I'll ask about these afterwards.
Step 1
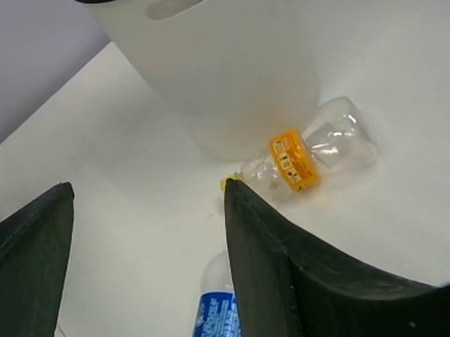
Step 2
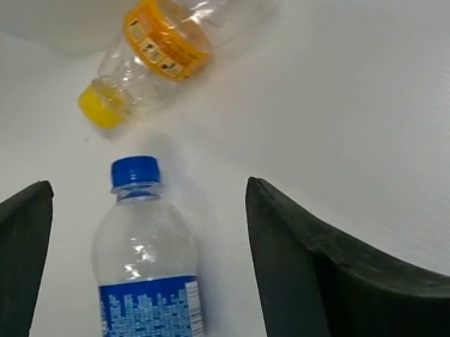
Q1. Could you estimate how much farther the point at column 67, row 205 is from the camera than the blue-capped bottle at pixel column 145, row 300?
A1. 95 millimetres

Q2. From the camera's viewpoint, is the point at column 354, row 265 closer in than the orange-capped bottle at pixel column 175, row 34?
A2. yep

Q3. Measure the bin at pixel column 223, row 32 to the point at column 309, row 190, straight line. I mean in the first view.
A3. 176 millimetres

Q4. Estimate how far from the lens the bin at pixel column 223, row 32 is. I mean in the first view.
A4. 380 millimetres

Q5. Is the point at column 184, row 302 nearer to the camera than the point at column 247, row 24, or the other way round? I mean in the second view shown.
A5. the point at column 184, row 302

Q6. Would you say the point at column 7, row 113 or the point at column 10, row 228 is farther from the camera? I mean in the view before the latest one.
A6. the point at column 7, row 113

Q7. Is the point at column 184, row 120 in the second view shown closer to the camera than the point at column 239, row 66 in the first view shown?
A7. yep

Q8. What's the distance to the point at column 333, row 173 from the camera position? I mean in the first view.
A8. 463 millimetres

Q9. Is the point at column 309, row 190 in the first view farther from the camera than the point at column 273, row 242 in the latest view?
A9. yep

